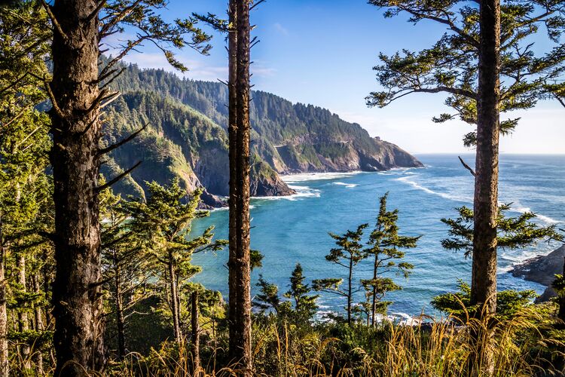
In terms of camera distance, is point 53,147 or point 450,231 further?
point 450,231

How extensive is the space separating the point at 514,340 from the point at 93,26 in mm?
5653

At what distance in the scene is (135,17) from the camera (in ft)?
17.7

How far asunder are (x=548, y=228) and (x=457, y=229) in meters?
2.00

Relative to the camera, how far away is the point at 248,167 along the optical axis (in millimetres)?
5895

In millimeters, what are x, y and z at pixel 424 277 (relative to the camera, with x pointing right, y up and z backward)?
(15934, -10017, -33875)

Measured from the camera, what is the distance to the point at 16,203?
7.77 meters

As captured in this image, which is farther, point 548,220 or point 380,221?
point 548,220

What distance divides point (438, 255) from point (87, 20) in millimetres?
45063

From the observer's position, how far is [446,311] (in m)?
5.88

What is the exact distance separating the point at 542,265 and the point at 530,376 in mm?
44009

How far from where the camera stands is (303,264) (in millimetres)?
40000

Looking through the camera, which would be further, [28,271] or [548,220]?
[548,220]

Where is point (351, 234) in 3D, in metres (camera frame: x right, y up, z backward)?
(4.21, -2.78, -18.44)

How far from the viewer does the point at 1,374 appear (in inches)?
161

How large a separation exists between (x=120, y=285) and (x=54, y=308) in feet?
57.3

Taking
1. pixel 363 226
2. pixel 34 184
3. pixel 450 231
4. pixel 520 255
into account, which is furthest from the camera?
pixel 520 255

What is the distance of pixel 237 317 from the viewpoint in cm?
579

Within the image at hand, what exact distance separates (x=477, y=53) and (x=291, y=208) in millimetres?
73360

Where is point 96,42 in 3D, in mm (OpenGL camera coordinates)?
(-1534, 1204, -2494)

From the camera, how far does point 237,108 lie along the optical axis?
5793 mm

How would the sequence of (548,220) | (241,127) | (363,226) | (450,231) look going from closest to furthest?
(241,127) < (450,231) < (363,226) < (548,220)

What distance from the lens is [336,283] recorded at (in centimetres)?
1912
